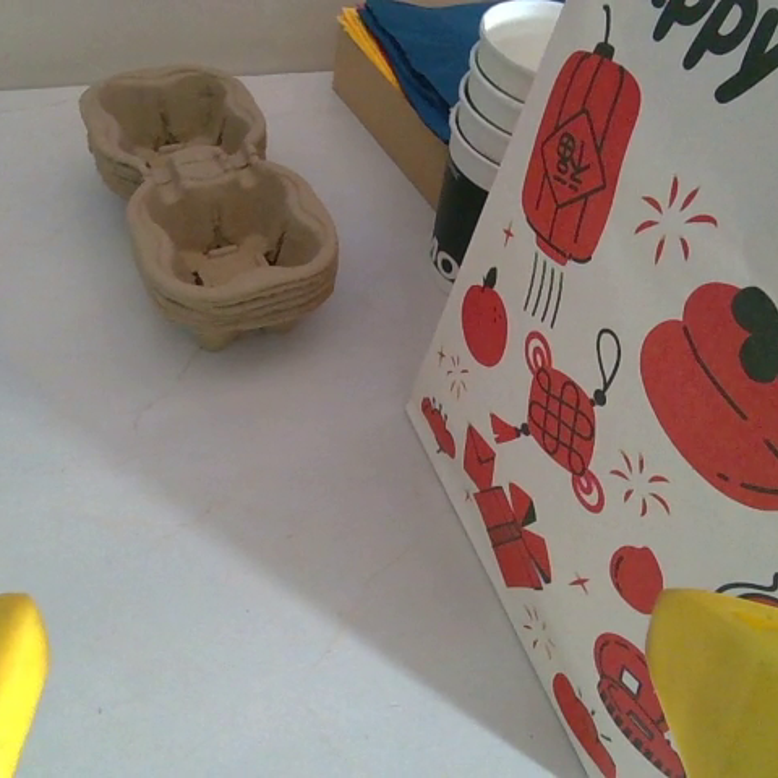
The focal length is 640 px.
* **the brown pulp cup carrier seen at column 234, row 239 depth value:** 39.0 cm.
* **the white bag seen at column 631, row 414 depth value:** 19.8 cm.
* **the brown moulded pulp form seen at column 141, row 114 depth value:** 42.1 cm.
